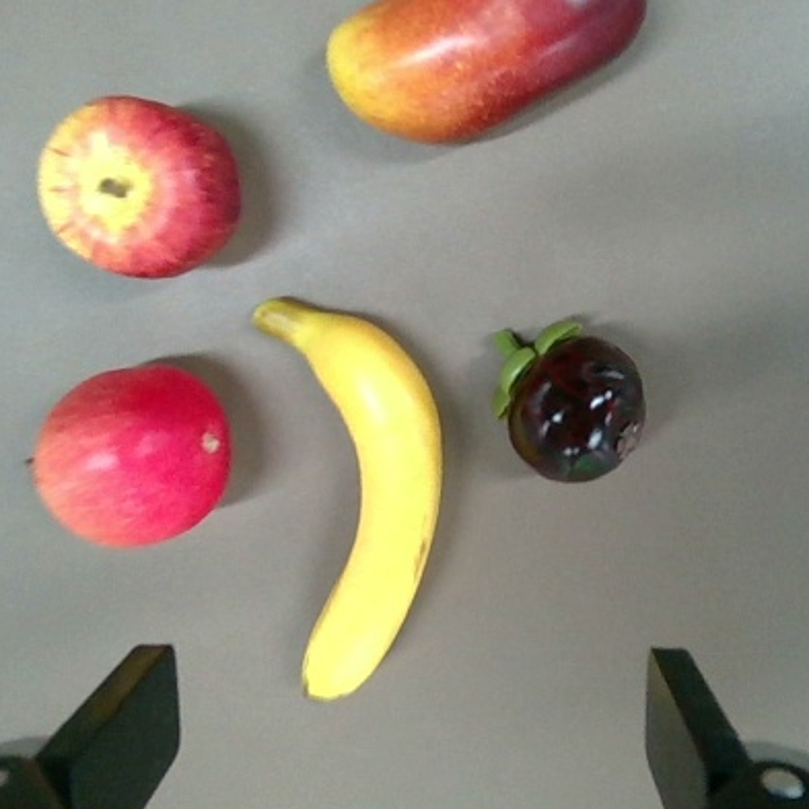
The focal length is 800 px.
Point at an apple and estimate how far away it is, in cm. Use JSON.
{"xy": [136, 188], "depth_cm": 29.2}
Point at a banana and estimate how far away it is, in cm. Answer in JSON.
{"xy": [381, 482], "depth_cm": 34.2}
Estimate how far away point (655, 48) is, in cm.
33.1
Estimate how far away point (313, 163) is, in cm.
34.8
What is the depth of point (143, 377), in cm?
33.3
